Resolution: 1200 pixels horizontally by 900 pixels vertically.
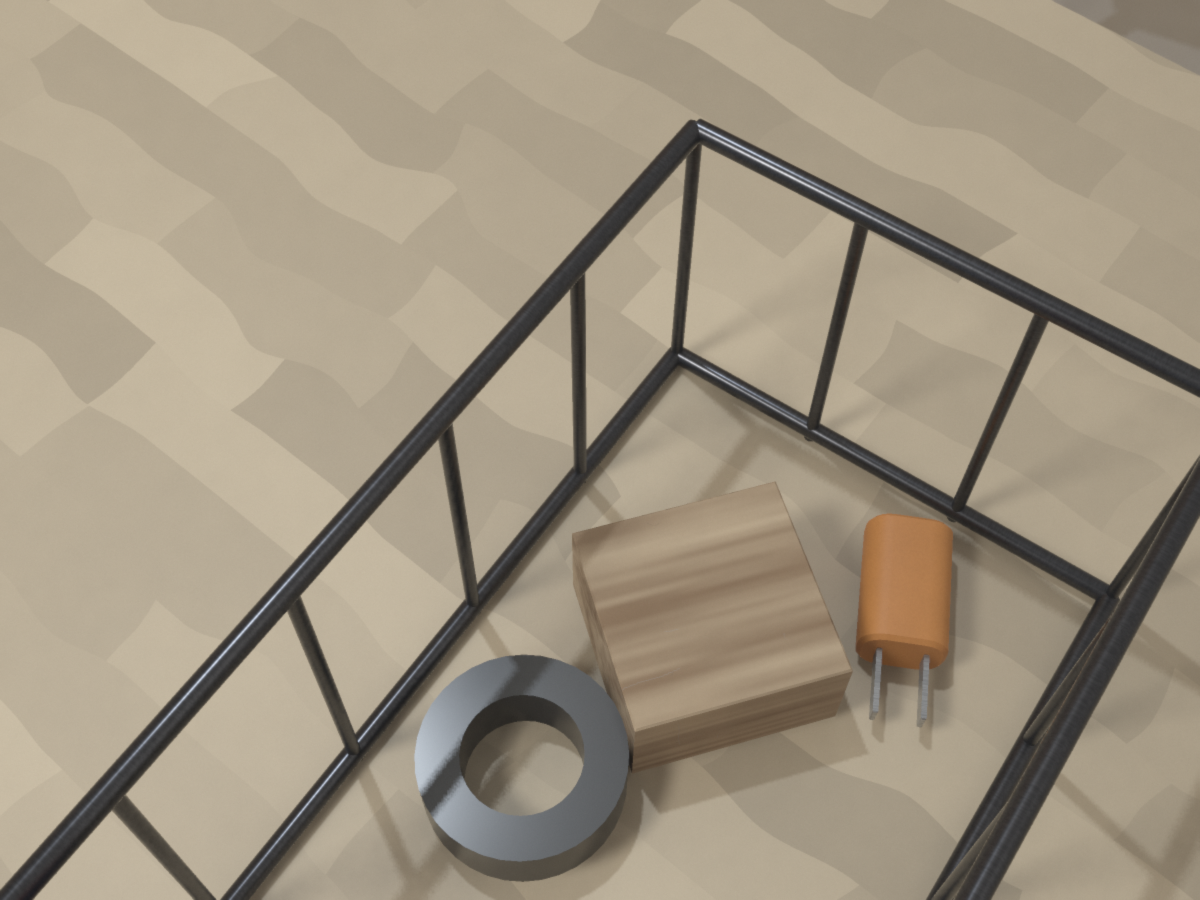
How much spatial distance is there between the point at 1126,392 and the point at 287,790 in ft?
0.908

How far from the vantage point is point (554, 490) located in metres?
0.428

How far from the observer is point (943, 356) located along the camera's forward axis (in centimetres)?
46.0

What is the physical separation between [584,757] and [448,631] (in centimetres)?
5.7

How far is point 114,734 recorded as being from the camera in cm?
39.5

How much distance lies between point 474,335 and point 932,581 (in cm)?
16.3

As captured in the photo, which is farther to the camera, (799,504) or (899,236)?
(799,504)

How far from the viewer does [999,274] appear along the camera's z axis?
343mm

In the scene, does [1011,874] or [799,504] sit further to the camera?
[799,504]

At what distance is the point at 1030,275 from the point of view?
0.477 meters

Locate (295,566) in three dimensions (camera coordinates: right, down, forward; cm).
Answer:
(-6.3, 2.4, 30.3)

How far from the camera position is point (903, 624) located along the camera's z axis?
1.287 feet

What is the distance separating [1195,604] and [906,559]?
0.087 metres

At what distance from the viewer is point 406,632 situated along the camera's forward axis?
0.411 meters

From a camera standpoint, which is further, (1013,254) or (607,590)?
(1013,254)

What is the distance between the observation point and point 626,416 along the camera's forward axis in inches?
17.34

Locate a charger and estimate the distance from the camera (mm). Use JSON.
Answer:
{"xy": [904, 599], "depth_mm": 396}

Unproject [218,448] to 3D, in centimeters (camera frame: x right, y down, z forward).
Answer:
(-11.5, 0.0, 44.2)
